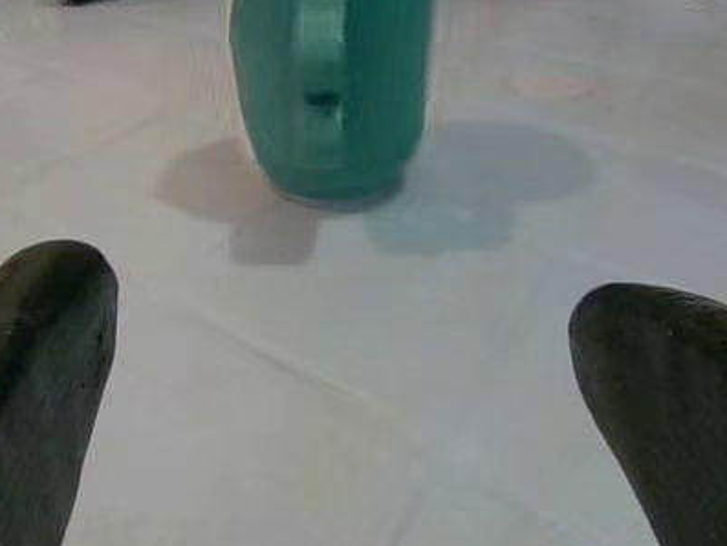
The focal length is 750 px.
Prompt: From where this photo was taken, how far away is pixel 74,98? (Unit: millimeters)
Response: Approx. 394 millimetres.

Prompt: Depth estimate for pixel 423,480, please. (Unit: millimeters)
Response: Approx. 183 millimetres.

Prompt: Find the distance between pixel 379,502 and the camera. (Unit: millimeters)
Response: Approx. 177 millimetres.

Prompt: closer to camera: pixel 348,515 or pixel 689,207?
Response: Pixel 348,515.

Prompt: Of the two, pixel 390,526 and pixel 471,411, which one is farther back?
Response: Pixel 471,411.

